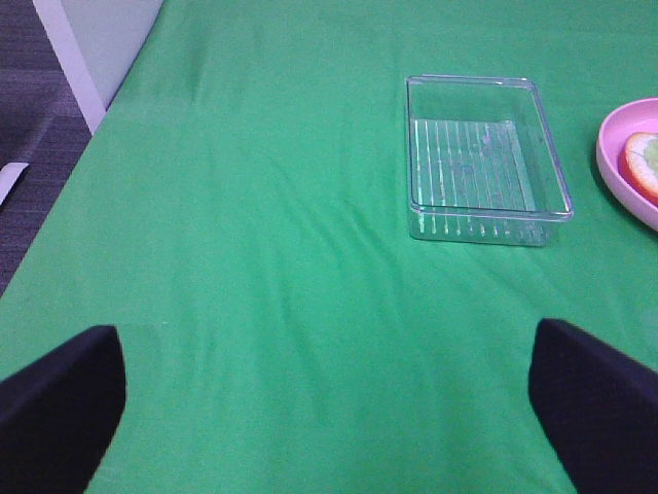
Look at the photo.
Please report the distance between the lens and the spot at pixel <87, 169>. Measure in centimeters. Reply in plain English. I'd estimate 51.2 cm.
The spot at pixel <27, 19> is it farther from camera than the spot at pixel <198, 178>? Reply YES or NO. YES
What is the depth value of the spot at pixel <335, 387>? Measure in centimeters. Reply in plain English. That's 37.0 cm.
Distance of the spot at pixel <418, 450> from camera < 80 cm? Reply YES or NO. YES
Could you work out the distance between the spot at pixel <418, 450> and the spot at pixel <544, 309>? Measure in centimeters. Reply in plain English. Around 15.8 cm, point to point.
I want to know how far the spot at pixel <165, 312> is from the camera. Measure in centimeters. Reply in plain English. It's about 40.9 cm away.
